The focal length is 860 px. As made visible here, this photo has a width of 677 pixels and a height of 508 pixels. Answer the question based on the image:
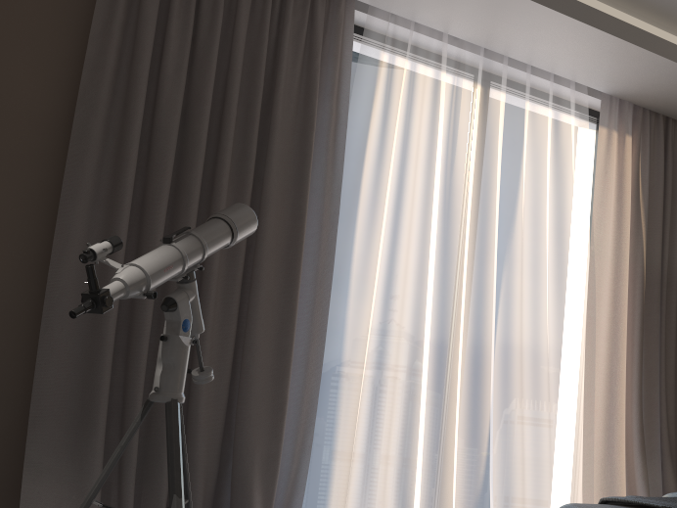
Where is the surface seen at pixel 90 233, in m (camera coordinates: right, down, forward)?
(-0.87, -0.07, 3.26)

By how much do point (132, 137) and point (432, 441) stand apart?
180cm

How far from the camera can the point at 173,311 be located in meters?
2.68

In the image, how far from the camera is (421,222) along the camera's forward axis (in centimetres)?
388

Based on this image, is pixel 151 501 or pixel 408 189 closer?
pixel 151 501

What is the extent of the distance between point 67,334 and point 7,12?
1.17 meters

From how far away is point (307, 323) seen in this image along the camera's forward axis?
138 inches

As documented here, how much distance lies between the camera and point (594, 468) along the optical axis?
418cm

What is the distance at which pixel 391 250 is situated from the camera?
3835 millimetres

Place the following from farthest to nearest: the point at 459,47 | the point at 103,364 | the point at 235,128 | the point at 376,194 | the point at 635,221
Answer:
1. the point at 635,221
2. the point at 459,47
3. the point at 376,194
4. the point at 235,128
5. the point at 103,364

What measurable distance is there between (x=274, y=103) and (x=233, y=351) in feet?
3.29

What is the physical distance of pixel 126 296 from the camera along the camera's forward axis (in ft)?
8.12

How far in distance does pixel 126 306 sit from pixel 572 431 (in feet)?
7.27

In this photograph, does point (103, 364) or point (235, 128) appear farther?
point (235, 128)

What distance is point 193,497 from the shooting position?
3149mm

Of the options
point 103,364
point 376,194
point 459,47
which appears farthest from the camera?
point 459,47

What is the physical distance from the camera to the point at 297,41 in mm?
3665

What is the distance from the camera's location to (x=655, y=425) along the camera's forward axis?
14.0 feet

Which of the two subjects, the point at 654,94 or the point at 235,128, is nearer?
the point at 235,128

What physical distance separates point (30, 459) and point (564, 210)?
261 cm

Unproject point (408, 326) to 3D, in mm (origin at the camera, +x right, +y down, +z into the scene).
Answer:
(309, 321, 3820)

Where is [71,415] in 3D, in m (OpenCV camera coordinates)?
(-0.90, 0.55, 3.13)

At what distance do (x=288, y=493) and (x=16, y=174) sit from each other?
1.52 metres
